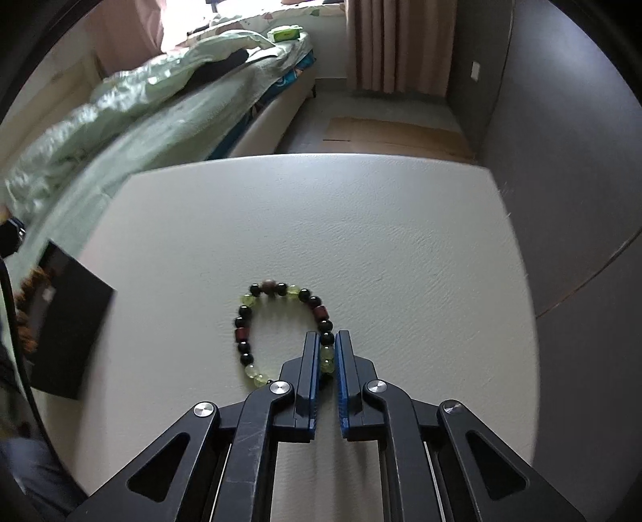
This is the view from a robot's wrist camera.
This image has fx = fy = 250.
Query: Of pixel <343, 128> and the counter at pixel <401, 241>, which has the smaller depth?
Result: the counter at pixel <401, 241>
Query: how far the counter at pixel <401, 241> from pixel <323, 166>
Result: roughly 0.097 m
Query: Looking at this photo, is pixel <427, 331> or pixel <446, 412> farther from where the picture was taken?
Result: pixel <427, 331>
Query: What's the depth of pixel <429, 294> in this frame?
Result: roughly 0.132 m
Query: Tell me the distance between the camera and pixel <298, 300>.
Result: roughly 0.141 m
